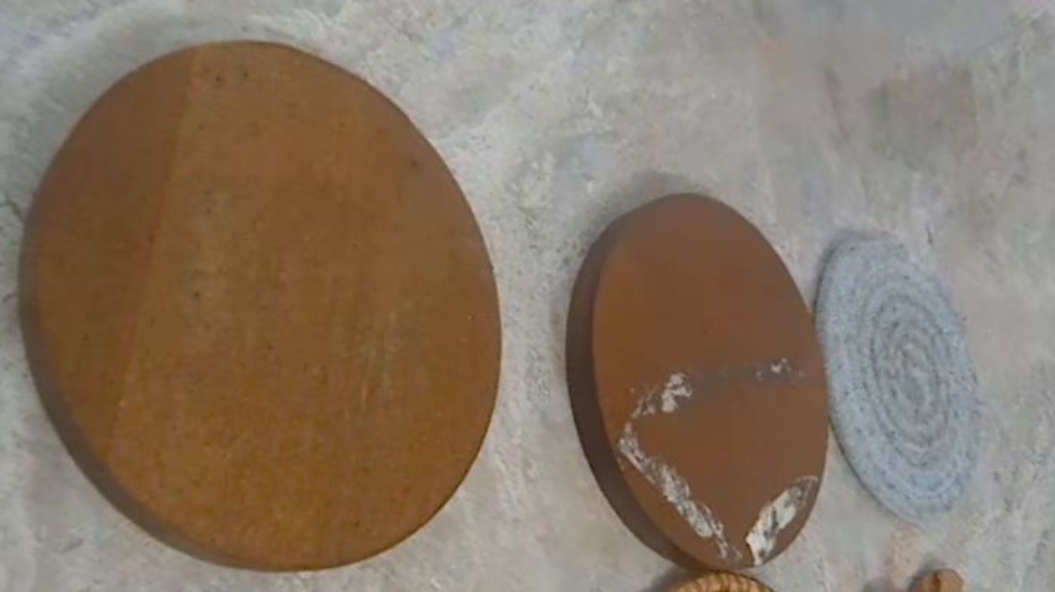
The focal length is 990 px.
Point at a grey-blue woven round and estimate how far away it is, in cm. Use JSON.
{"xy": [892, 330], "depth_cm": 38.2}
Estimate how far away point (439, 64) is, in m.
0.269
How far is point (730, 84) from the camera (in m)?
0.354
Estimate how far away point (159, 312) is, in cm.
19.6
